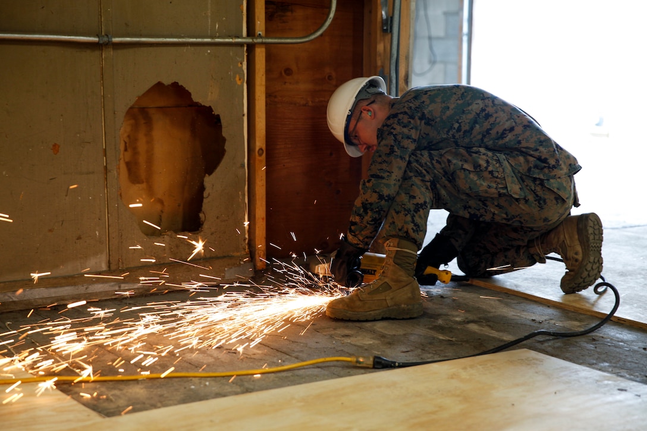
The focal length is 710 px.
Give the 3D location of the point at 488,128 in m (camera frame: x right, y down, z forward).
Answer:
(0.74, -0.39, 3.18)

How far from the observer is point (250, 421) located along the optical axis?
1865 millimetres

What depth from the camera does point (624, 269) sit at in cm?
381

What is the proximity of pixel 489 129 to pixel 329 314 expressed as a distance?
1091 millimetres

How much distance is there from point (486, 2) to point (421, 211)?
7.81 meters

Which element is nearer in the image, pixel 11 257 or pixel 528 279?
pixel 11 257

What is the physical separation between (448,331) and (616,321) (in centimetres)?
73

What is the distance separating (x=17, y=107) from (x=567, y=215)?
2446mm

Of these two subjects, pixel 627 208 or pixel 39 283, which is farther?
pixel 627 208

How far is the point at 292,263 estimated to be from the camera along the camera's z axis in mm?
3902

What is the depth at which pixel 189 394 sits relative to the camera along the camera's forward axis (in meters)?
2.12

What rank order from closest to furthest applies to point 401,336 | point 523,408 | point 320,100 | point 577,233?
point 523,408, point 401,336, point 577,233, point 320,100

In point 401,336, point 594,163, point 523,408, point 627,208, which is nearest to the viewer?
point 523,408

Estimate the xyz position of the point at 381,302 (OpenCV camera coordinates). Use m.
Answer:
(0.24, 0.36, 2.94)

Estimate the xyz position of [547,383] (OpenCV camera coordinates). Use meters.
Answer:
(0.68, 0.51, 2.17)

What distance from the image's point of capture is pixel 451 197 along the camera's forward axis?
3232mm

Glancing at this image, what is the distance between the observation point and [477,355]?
242 centimetres

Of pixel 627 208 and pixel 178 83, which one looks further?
pixel 627 208

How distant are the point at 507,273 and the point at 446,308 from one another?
2.26ft

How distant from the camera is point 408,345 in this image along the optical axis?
2.63m

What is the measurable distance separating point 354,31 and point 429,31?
7.70ft

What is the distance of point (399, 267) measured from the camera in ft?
9.82

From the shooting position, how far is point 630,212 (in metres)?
5.48
